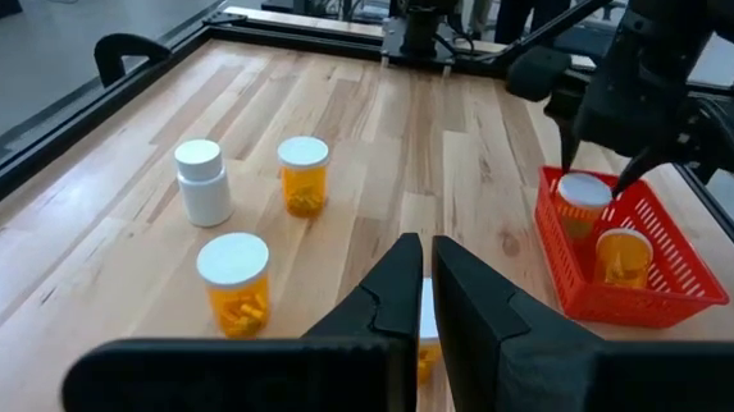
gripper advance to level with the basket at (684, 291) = 18.8 cm
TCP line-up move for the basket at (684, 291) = 22.6 cm right; 14.0 cm down
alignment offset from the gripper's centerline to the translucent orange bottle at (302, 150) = 9.2 cm left; 4.4 cm down
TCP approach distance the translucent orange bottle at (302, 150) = 26.9 cm
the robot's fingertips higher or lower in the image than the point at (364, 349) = higher
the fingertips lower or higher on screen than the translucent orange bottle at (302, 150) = lower
